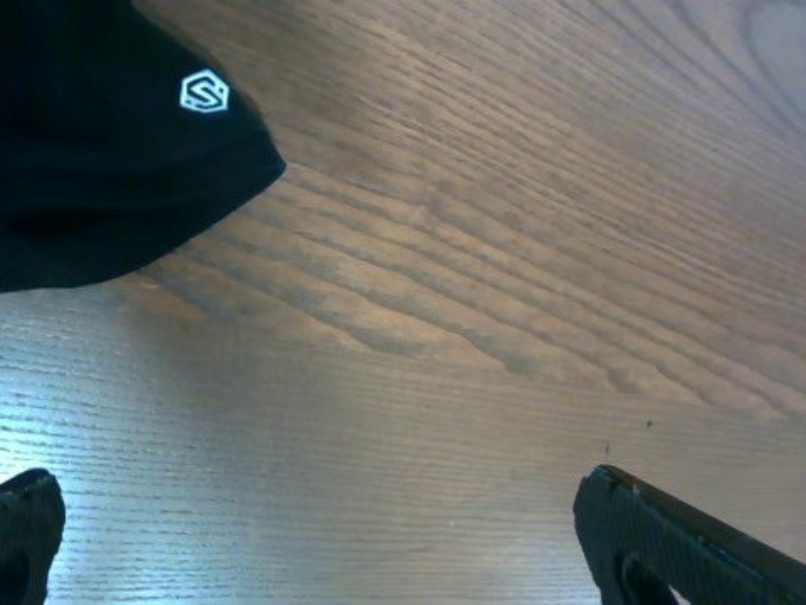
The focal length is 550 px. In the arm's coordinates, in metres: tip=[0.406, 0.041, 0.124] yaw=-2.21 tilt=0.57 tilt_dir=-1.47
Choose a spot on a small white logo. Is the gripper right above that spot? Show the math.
Small white logo: at (205, 93)
Spot straight below the gripper: (175, 362)
Offset right in the picture ≈ 0.009 m
Offset up in the picture ≈ 0.102 m
Picture right, in the arm's axes = (cos(yaw), sin(yaw)) = (cos(-2.21), sin(-2.21)) = (-0.597, -0.803)
Picture up, in the arm's axes = (-sin(yaw), cos(yaw)) = (0.803, -0.597)
Move = offset right × picture right + offset up × picture up = 0.009 × (-0.597, -0.803) + 0.102 × (0.803, -0.597) = (0.077, -0.068) m
New position = tip + move = (0.406, 0.041) + (0.077, -0.068) = (0.483, -0.027) m
Length of the move = √(0.077² + (-0.068)²) = 0.103 m
Lined up (within 0.02 m)? 0.103 ≥ 0.02, so no
